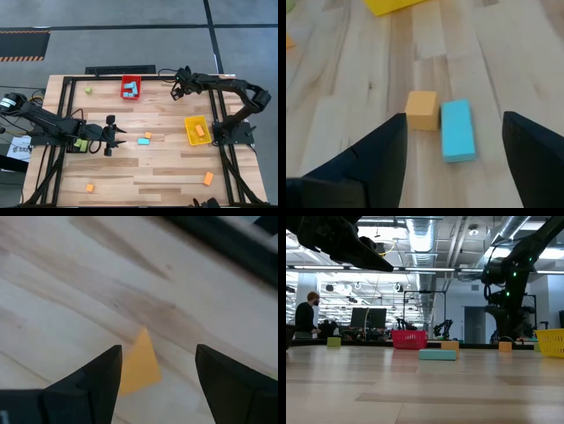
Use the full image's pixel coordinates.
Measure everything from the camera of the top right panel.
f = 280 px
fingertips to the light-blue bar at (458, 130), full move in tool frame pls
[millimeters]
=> It's 17 millimetres to the right, 81 millimetres down and 133 millimetres forward.
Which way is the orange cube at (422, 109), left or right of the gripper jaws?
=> From what I can see, left.
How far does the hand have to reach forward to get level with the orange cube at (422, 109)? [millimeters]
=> The orange cube at (422, 109): 147 millimetres.
